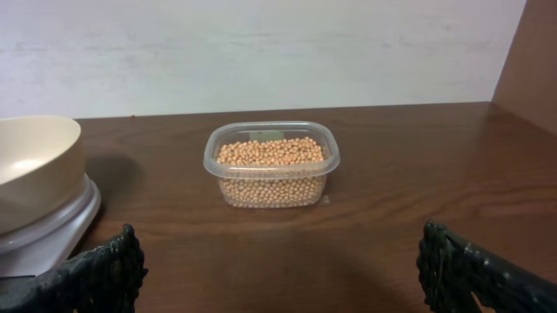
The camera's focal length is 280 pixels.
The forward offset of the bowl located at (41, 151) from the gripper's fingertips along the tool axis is 9.7 inches.
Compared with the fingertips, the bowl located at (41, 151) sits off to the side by 11.7 inches to the left.
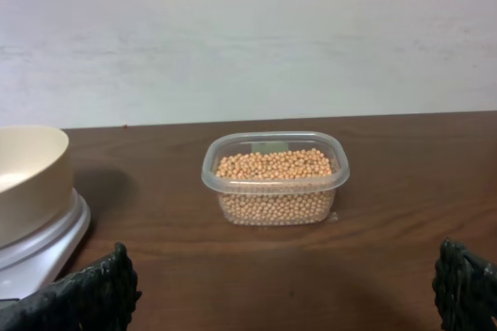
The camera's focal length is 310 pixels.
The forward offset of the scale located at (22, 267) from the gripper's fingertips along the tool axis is 5.5 inches.
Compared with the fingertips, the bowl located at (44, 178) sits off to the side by 8.3 inches to the left.
